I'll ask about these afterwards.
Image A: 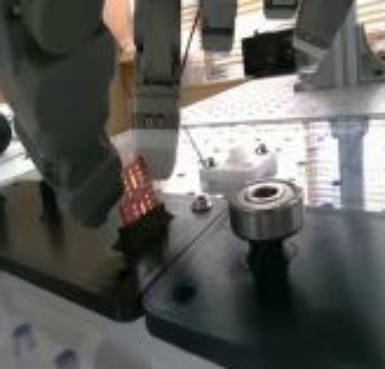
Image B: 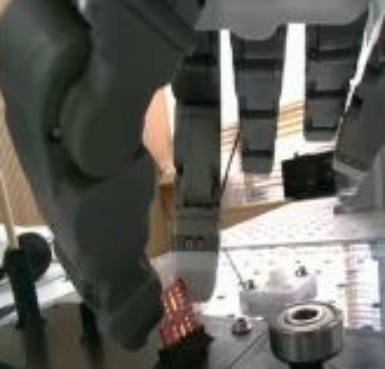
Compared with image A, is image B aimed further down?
no

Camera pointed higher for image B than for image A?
yes

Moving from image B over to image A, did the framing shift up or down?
down

